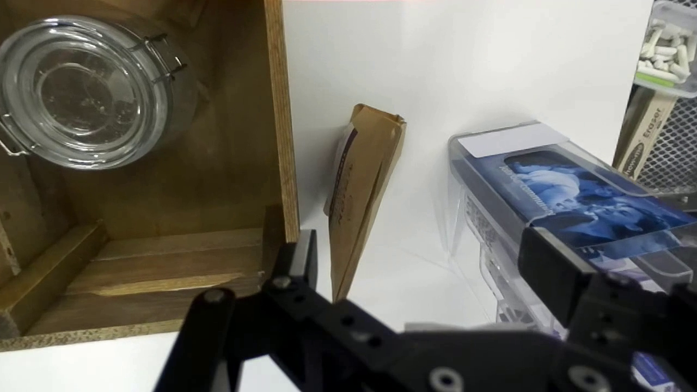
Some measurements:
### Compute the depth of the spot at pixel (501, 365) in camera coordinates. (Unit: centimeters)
7.8 cm

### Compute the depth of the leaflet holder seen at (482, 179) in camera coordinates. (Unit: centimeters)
33.8 cm

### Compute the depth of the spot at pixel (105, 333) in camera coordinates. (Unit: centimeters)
25.9 cm

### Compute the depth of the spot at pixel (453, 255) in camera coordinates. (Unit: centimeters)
45.1 cm

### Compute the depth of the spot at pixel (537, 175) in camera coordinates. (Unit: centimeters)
32.6 cm

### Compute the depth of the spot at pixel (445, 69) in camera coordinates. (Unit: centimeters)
36.9 cm

